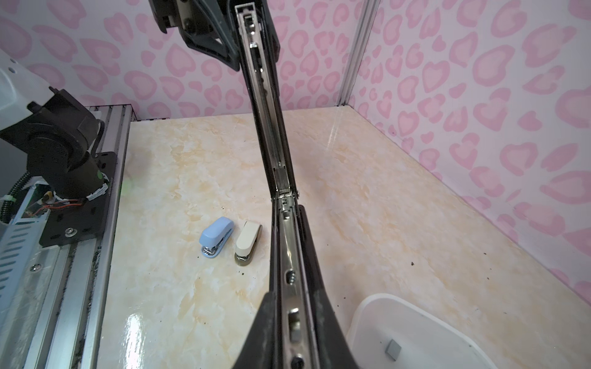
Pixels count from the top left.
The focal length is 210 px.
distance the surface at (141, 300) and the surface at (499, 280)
22.6 inches
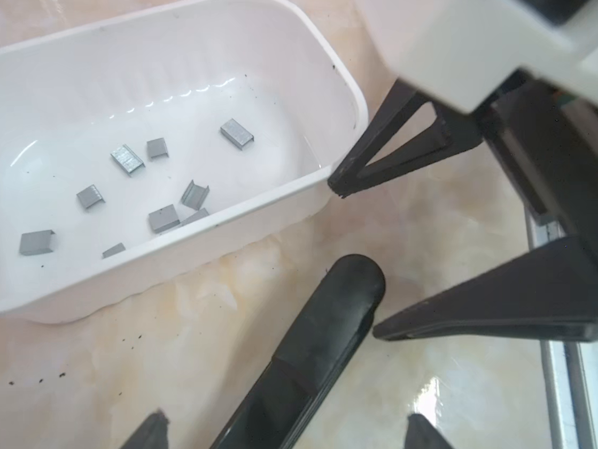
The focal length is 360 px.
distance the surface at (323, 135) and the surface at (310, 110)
0.9 inches
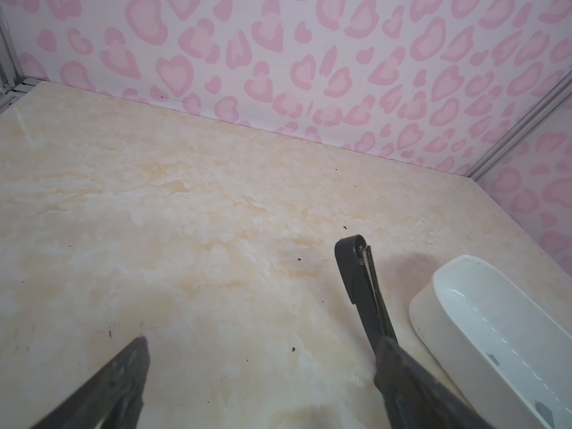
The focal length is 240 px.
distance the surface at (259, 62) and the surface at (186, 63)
5.8 inches
